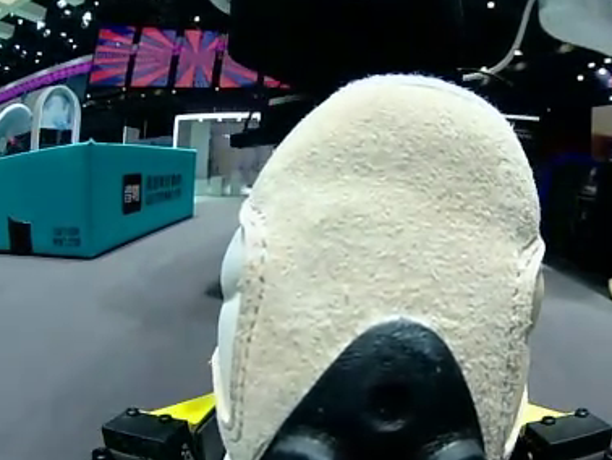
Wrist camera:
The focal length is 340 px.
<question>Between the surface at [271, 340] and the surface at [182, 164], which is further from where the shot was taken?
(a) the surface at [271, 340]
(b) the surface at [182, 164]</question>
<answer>(b) the surface at [182, 164]</answer>
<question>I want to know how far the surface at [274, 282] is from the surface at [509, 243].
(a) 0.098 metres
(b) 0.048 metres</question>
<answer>(b) 0.048 metres</answer>
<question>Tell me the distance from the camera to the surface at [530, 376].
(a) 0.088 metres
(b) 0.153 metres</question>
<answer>(b) 0.153 metres</answer>
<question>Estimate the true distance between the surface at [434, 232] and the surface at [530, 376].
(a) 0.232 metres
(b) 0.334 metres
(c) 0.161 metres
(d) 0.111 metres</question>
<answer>(c) 0.161 metres</answer>
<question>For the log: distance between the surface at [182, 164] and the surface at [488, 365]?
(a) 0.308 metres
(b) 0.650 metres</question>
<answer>(b) 0.650 metres</answer>
